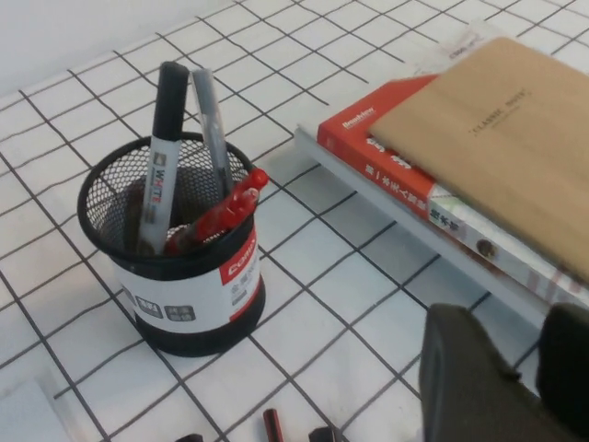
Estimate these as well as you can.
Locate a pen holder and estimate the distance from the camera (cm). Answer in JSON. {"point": [183, 294], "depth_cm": 28.3}
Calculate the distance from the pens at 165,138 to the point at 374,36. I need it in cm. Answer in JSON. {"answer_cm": 33.4}
